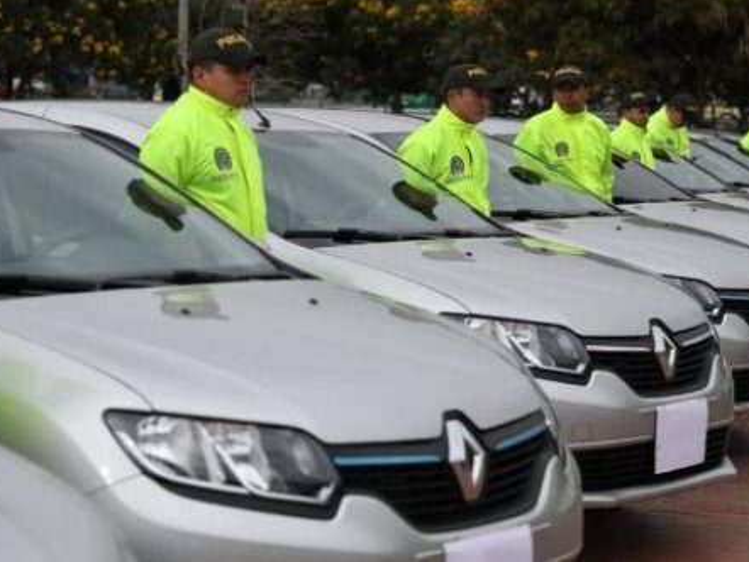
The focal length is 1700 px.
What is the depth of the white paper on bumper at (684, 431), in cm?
577.0
